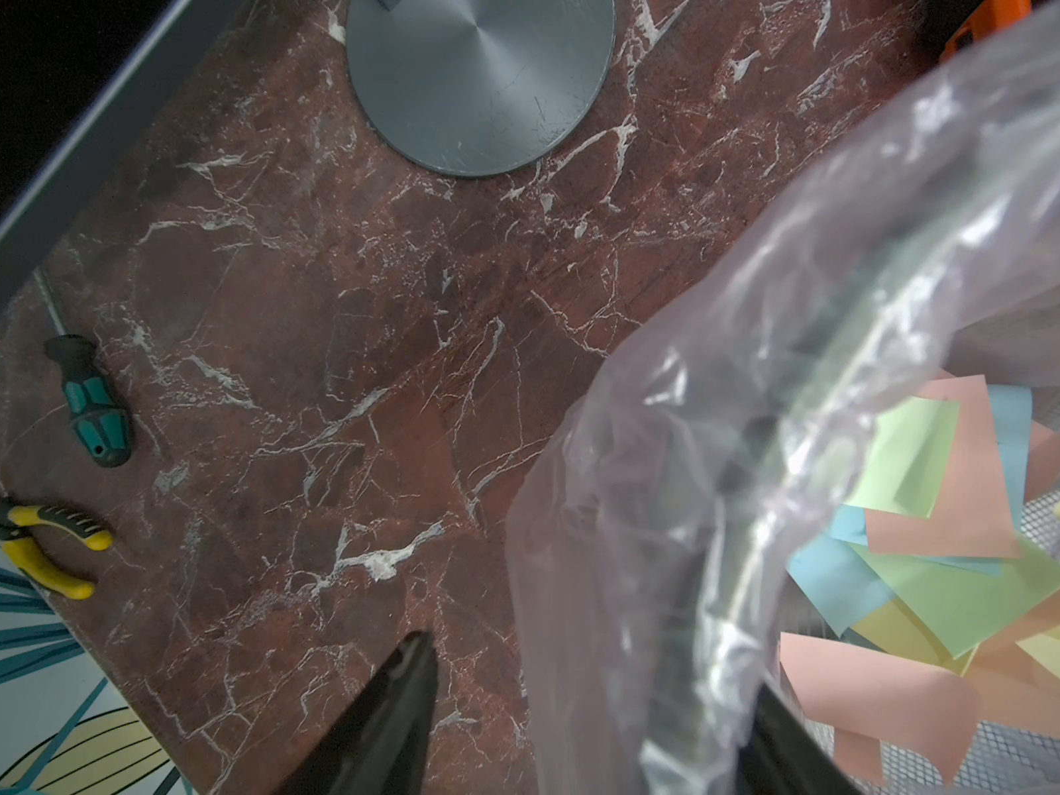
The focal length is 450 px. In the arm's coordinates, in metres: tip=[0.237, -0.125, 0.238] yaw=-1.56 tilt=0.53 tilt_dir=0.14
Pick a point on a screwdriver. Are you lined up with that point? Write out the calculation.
Screwdriver: pixel (93, 405)
Spot straight below the gripper: (586, 487)
Gap right in the image ≈ -0.366 m
Gap up in the image ≈ 0.056 m
Image right, in the arm's axes = (cos(yaw), sin(yaw)) = (cos(-1.56), sin(-1.56)) = (0.011, -1.000)
Image up, in the arm's axes = (-sin(yaw), cos(yaw)) = (1.000, 0.011)
Move = gap right × image right + gap up × image up = -0.366 × (0.011, -1.000) + 0.056 × (1.000, 0.011) = (0.052, 0.367) m
Goal = tip + move = (0.237, -0.125) + (0.052, 0.367) = (0.289, 0.242) m
Distance to move = √(0.052² + 0.367²) = 0.371 m
Lined up (within 0.02 m)? 0.371 ≥ 0.02, so no
